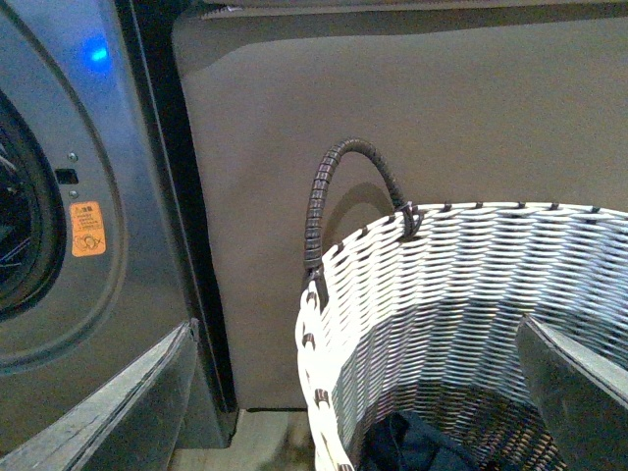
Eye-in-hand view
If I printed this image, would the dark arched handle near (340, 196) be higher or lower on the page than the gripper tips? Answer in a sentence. In the image, the dark arched handle near (340, 196) appears higher than the gripper tips.
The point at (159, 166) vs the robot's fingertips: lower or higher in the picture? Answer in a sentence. The point at (159, 166) is higher in the picture.
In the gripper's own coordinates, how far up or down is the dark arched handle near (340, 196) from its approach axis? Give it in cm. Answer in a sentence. Shift 8.8 cm down.
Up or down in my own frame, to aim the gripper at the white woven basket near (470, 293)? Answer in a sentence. You'd move down.
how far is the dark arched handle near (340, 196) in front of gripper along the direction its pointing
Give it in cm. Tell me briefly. Looks like 28.4 cm.
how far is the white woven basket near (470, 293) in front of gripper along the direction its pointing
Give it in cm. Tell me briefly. Looks like 27.2 cm.
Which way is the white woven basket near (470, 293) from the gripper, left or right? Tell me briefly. Hmm, right.
